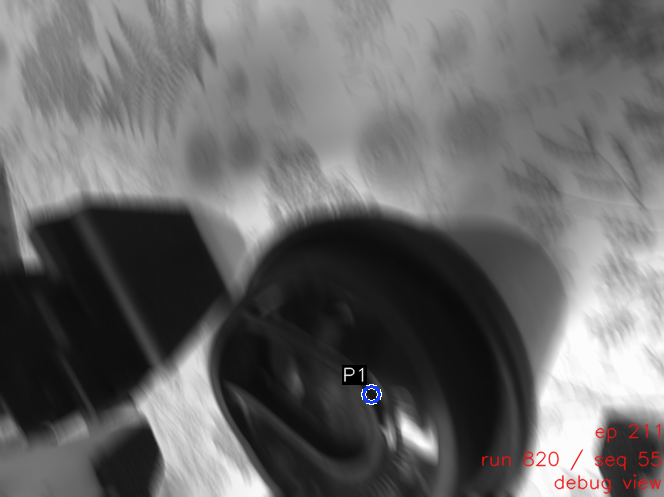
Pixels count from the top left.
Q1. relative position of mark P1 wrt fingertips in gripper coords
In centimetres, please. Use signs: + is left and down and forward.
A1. (0.2, -0.7, 0.6)

